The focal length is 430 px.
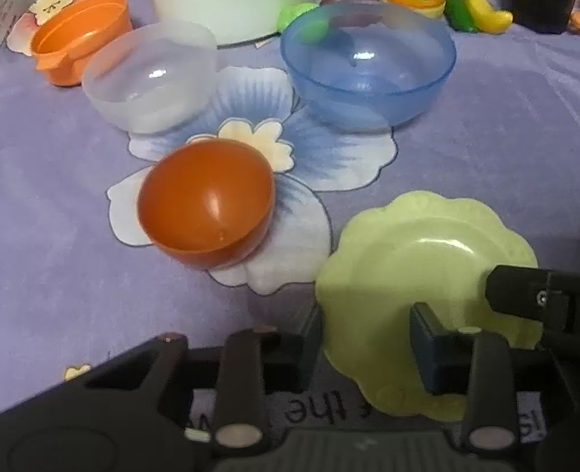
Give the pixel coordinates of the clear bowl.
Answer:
(151, 76)

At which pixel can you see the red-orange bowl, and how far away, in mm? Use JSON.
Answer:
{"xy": [206, 206], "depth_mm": 216}

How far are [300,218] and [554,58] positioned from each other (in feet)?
0.833

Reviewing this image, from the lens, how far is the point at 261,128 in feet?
0.854

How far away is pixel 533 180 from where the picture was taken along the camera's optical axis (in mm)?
222

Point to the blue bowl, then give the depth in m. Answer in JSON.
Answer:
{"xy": [369, 67], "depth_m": 0.286}

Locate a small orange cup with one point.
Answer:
(82,38)

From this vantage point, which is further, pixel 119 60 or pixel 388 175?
pixel 119 60

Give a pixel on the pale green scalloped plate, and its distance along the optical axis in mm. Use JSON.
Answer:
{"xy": [418, 276], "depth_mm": 164}

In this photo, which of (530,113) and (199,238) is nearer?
(199,238)

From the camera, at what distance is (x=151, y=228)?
0.191 meters

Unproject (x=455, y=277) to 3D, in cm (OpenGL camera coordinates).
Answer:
(6.5, -1.7, -16.2)

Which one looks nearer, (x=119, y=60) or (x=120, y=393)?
(x=120, y=393)

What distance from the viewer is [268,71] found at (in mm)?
292

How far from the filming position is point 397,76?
0.279 meters

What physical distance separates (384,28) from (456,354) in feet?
0.803

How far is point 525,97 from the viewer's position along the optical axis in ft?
0.857

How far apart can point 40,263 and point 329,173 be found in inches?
6.93

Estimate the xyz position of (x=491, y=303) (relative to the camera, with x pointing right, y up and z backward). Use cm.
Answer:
(7.5, -2.6, -14.9)

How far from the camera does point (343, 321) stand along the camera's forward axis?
6.30 inches

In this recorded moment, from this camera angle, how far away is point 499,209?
21.4 centimetres

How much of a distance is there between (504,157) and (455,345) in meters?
0.172
